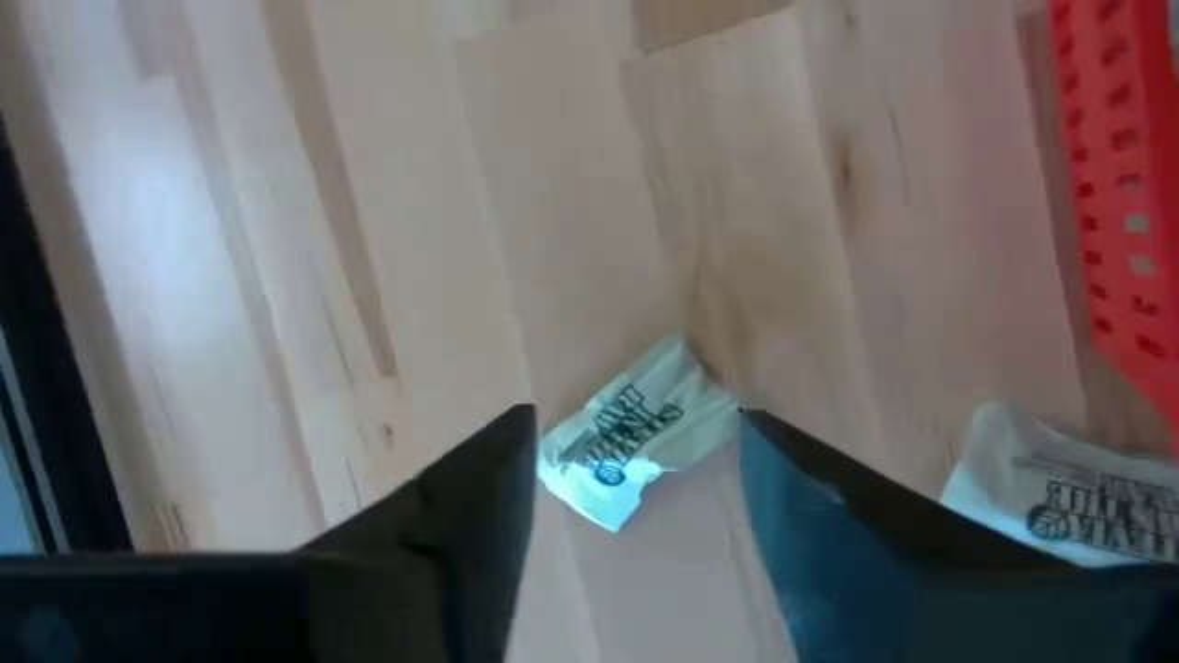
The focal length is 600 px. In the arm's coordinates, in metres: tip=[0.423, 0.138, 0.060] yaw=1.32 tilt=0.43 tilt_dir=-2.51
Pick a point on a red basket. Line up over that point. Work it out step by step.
Red basket: at (1111, 39)
Spot straight below the gripper: (699, 393)
Error right in the picture: about 0.073 m
Error up in the picture: about 0.068 m
Picture right, in the arm's axes = (cos(yaw), sin(yaw)) = (cos(1.32), sin(1.32)) = (0.248, 0.969)
Picture up, in the arm's axes = (-sin(yaw), cos(yaw)) = (-0.969, 0.248)
Move = error right * picture right + error up * picture up = 0.073 * (0.248, 0.969) + 0.068 * (-0.969, 0.248) = (-0.048, 0.088) m
New position = tip + move = (0.423, 0.138) + (-0.048, 0.088) = (0.375, 0.226) m
Distance to move = sqrt((-0.048)^2 + 0.088^2) = 0.100 m
Lined up before moving (within 0.02 m)? 0.100 >= 0.02, so no
